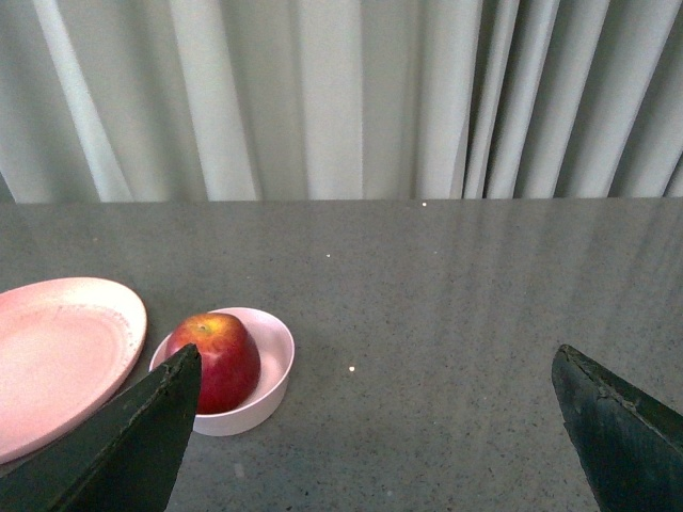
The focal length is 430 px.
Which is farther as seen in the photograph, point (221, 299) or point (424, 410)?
point (221, 299)

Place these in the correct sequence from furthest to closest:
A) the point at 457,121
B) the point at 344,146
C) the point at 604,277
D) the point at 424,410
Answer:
the point at 344,146
the point at 457,121
the point at 604,277
the point at 424,410

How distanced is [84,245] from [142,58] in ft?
0.967

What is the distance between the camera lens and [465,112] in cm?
63.4

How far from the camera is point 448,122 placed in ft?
2.125

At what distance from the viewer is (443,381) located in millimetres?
398

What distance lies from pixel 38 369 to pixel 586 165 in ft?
2.630

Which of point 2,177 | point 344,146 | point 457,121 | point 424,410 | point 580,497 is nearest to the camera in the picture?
point 580,497

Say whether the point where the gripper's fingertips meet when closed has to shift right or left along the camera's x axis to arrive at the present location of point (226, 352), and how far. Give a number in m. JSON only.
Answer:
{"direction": "left", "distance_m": 0.098}

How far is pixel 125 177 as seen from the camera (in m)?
0.723

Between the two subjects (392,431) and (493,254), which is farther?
(493,254)

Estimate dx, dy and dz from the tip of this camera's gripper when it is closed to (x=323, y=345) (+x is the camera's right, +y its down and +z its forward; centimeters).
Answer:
(-2.6, 6.4, 33.9)

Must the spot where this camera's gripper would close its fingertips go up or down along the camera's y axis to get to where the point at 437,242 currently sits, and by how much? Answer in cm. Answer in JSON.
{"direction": "up", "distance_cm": 5.0}

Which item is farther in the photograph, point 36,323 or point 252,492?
point 36,323

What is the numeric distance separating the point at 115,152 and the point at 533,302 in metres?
0.666

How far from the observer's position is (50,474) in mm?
61

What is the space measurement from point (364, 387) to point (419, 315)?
0.406 feet

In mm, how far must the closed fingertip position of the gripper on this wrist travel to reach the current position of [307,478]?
263

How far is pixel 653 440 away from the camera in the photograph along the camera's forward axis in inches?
2.80

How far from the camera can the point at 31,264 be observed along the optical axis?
1.904 feet

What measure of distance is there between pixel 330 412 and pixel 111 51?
0.595 meters

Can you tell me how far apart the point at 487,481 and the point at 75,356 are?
0.399 meters

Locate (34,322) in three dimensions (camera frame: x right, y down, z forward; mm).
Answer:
(-342, 69, 468)

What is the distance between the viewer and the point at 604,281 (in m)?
0.533

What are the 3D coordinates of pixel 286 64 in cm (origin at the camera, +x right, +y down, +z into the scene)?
(-8.3, -29.6, 63.7)

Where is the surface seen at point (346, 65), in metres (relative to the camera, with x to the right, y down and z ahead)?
(0.006, -0.284, 0.614)

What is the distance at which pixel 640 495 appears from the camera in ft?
0.245
